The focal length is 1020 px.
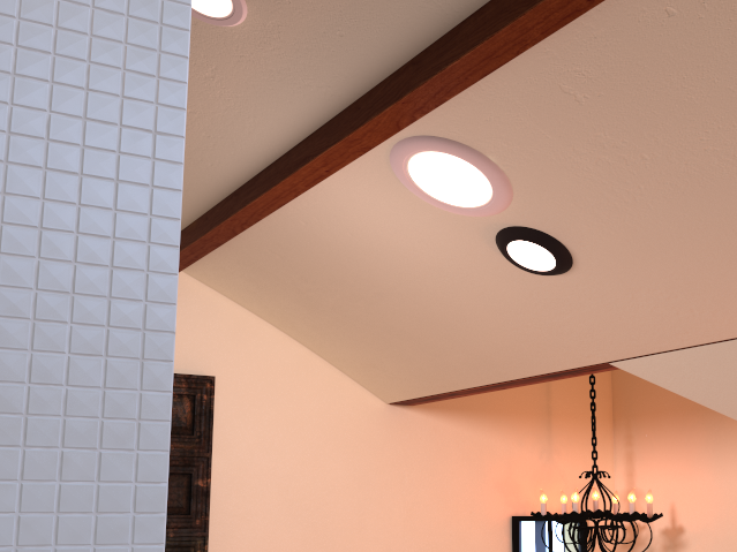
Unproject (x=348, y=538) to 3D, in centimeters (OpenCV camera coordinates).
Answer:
(-9, 115, 440)

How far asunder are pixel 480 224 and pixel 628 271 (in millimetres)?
449

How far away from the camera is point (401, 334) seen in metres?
3.92

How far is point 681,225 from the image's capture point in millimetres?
2566

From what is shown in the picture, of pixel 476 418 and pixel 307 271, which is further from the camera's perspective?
pixel 476 418

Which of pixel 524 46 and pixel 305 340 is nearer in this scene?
pixel 524 46

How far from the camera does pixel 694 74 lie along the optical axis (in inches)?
83.6

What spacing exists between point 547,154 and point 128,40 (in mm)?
2010

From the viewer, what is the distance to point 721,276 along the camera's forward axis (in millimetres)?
2656

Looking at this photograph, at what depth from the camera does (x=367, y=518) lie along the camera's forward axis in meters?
4.46

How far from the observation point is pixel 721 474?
4536 millimetres

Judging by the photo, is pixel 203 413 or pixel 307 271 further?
pixel 203 413

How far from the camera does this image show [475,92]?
2.48 metres

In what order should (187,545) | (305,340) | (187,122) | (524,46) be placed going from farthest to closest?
1. (305,340)
2. (187,545)
3. (187,122)
4. (524,46)

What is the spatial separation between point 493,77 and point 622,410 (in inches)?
125

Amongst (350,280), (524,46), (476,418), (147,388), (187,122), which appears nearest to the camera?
(147,388)

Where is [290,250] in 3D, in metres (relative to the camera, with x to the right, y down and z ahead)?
(-0.28, -0.09, 3.70)

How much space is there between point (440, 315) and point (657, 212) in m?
1.20

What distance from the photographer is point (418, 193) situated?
9.72ft

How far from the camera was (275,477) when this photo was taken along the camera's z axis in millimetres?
4304

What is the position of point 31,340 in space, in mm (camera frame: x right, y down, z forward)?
(-188, 37, 583)

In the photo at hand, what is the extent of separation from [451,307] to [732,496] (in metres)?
1.86

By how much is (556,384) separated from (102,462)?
4.68 meters
